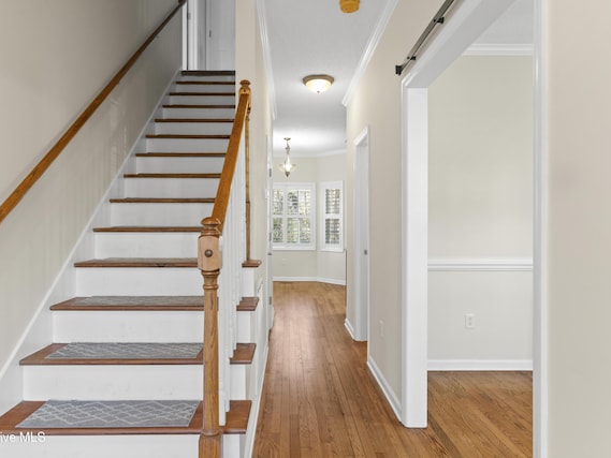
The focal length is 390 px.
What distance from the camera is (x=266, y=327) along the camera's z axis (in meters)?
3.82

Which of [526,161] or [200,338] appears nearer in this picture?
[200,338]

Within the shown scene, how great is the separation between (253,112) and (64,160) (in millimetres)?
1131

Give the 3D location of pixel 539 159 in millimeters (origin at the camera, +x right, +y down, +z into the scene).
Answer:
(716, -214, 1238)

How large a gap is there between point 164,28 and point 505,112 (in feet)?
11.1

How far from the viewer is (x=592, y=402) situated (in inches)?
41.0

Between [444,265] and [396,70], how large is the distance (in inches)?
68.4

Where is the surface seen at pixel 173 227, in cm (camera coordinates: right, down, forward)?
(-86, -1, 253)

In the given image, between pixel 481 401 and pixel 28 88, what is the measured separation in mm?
3360

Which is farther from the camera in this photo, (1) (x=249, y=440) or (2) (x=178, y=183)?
(2) (x=178, y=183)

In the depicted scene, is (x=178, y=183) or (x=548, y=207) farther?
(x=178, y=183)

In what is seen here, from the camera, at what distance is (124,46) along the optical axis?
2.93 metres

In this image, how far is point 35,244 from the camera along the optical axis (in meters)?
1.85

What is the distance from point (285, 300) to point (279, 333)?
77.7 inches

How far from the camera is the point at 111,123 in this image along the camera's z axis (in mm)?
2668

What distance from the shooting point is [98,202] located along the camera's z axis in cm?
251

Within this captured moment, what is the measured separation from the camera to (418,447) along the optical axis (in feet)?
7.39

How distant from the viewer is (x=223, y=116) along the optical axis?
367cm

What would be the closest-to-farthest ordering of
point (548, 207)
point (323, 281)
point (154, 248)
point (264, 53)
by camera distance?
point (548, 207), point (154, 248), point (264, 53), point (323, 281)

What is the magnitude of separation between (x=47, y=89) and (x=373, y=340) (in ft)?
9.60

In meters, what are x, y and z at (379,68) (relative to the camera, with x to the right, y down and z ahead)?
(0.59, -1.30, 3.20)

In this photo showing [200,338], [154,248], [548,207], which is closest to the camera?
[548,207]

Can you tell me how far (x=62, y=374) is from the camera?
5.61 feet
